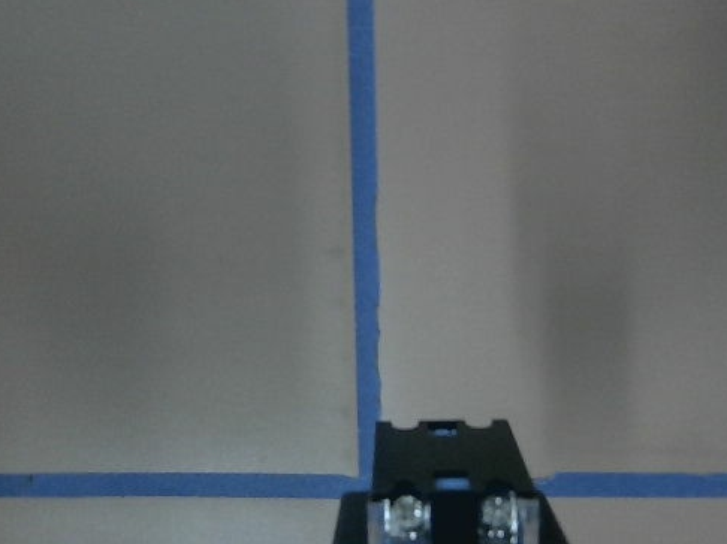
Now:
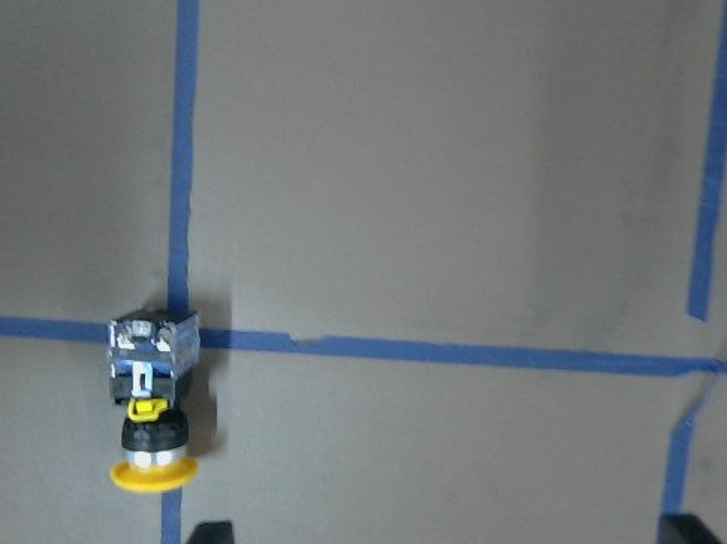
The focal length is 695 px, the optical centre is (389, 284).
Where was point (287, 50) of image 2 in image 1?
[494, 129]
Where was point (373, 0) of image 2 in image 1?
[598, 60]
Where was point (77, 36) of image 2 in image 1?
[235, 133]
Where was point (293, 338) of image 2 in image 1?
hidden
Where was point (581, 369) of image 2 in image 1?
out of view
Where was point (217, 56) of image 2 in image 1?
[408, 143]
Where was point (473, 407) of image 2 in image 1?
out of view
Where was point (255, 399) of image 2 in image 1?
out of view
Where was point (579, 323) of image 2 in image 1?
out of view
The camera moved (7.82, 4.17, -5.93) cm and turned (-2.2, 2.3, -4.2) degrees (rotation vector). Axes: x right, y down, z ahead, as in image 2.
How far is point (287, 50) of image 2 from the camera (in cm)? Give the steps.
In image 1: (494, 129)
Lens distortion: small
Corrected for the turn = (494, 129) rotated by (2.2, -2.3, 4.2) degrees = (479, 109)
Disparity in x = 479 − 287 = 192 px
Pixels from centre = 479 − 389 = 90 px
Depth = (focal length × move right − pixels from centre × move ahead) / disparity = (695 × 7.82 − 90 × (-5.93)) / 192 = (5434.9 − (-533.7)) / 192 = 5968.6 / 192 = 31.1 cm
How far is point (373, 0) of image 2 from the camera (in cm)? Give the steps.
In image 1: (598, 60)
Lens distortion: small
Corrected for the turn = (598, 60) rotated by (2.2, -2.3, 4.2) degrees = (587, 48)
Disparity in x = 587 − 373 = 214 px
Pixels from centre = 587 − 389 = 198 px
Depth = (focal length × move right − pixels from centre × move ahead) / disparity = (695 × 7.82 − 198 × (-5.93)) / 214 = (5434.9 − (-1174.14)) / 214 = 6609.04 / 214 = 30.9 cm
